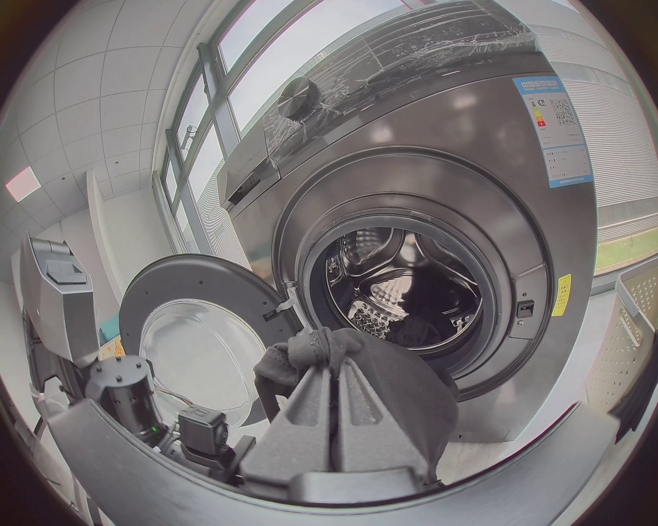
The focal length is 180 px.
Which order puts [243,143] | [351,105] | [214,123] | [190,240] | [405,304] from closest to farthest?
[351,105]
[243,143]
[405,304]
[214,123]
[190,240]

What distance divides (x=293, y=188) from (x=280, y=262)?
0.492 feet

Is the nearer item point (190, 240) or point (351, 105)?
point (351, 105)

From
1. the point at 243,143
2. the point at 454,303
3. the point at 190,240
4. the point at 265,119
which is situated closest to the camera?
the point at 265,119

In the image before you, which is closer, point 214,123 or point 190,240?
point 214,123

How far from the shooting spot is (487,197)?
13.2 centimetres

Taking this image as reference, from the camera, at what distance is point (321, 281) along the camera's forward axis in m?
0.361

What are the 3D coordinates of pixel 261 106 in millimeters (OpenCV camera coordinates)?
(-477, -1097, 948)

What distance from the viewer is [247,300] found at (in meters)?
0.316

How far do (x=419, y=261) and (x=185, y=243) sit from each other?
140.52 inches

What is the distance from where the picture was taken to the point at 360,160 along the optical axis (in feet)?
0.609

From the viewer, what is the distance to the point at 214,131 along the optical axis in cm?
123.3

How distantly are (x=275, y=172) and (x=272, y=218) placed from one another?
80mm

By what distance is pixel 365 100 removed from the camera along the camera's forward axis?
144mm

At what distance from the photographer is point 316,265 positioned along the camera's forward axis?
303 mm

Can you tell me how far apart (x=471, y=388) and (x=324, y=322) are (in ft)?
1.006

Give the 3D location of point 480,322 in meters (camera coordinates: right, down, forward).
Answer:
(0.231, 0.091, 0.213)

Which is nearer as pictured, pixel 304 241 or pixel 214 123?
pixel 304 241

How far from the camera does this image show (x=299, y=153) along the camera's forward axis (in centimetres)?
21.4

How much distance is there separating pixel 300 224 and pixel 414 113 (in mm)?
211

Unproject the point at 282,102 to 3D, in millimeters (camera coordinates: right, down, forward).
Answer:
(-63, -215, 184)

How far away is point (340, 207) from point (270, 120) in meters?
0.176

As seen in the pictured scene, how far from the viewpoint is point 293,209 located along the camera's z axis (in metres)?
0.267
